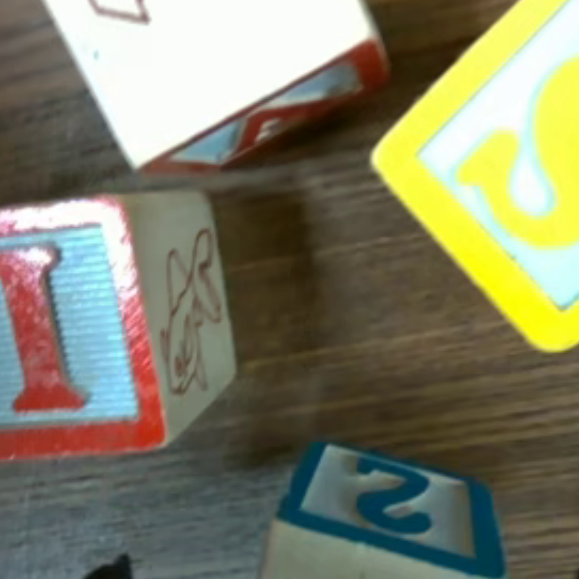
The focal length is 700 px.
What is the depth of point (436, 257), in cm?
10.2
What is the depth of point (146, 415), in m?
0.080
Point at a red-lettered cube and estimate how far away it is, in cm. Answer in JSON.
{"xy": [60, 293], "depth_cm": 7.8}
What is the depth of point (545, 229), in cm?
7.0
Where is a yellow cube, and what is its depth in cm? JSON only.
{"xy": [573, 157], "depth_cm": 6.8}
